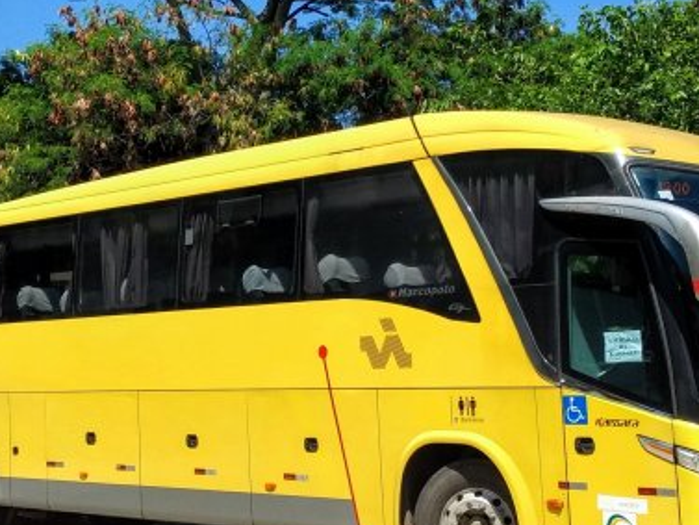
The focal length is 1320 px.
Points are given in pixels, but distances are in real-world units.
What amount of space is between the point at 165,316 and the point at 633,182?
4.75 meters

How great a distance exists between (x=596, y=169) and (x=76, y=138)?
16054 mm

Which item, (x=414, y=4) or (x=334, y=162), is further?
(x=414, y=4)

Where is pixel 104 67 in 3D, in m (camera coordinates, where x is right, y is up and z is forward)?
(-4.42, 3.52, 23.83)

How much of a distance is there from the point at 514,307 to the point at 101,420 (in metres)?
4.94

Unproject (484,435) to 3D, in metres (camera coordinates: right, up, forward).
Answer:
(0.93, -1.18, 9.12)

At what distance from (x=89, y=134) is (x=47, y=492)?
11.3 meters

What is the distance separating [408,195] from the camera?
976 cm

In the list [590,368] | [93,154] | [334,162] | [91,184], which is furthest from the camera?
[93,154]

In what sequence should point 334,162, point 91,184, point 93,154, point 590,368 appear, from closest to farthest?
point 590,368
point 334,162
point 91,184
point 93,154

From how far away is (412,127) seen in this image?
9.88 m

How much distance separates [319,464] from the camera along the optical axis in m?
10.3

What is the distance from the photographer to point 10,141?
980 inches

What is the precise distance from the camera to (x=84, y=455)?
1257 centimetres

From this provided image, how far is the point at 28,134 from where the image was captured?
81.9 ft

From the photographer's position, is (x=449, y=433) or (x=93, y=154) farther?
(x=93, y=154)

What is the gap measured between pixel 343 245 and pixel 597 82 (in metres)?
6.47

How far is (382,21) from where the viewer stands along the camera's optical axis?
25262 mm

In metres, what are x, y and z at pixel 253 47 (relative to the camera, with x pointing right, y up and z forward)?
(-1.78, 3.98, 24.32)

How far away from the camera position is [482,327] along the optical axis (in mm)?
9152

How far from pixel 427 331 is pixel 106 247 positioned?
13.2 ft

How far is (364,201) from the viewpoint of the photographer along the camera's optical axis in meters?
10.1

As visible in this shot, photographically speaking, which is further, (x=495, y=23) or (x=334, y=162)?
(x=495, y=23)
